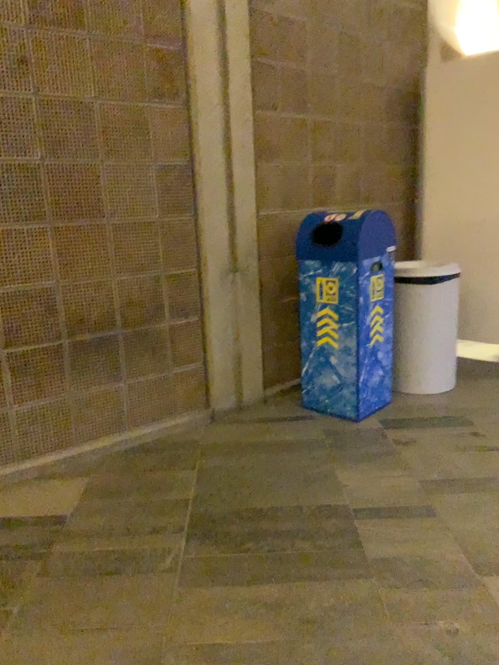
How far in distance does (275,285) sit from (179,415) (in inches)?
35.3

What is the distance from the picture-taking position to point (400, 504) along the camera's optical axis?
2.05 metres

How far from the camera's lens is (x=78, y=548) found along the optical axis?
1873 millimetres

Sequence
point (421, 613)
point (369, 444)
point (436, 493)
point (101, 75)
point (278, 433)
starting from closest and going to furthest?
point (421, 613)
point (436, 493)
point (101, 75)
point (369, 444)
point (278, 433)

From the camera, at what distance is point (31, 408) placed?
241 cm

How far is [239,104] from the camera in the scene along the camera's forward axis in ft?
9.06

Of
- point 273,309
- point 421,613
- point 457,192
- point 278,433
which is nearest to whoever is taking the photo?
point 421,613

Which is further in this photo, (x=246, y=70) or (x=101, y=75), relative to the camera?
(x=246, y=70)

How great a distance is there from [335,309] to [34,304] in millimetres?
1420

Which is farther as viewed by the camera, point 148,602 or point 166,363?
point 166,363

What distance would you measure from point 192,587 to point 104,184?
1.67m

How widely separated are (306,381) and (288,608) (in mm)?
1563

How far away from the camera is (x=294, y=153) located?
3115 mm

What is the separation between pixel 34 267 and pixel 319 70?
1.97m

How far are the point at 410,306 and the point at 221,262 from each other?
3.66 feet

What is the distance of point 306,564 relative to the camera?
68.3 inches

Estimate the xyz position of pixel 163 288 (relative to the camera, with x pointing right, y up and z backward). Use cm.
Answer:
(-41, 18, -269)

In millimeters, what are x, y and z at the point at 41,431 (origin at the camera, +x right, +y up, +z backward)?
(-914, -469, -2453)

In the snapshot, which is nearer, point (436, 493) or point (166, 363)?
point (436, 493)

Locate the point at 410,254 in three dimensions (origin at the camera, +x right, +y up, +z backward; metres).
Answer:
(1.19, 0.52, -4.07)

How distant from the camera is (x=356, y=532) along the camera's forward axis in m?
1.88

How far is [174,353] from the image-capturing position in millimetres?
2777

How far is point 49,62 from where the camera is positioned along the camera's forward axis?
2227 mm
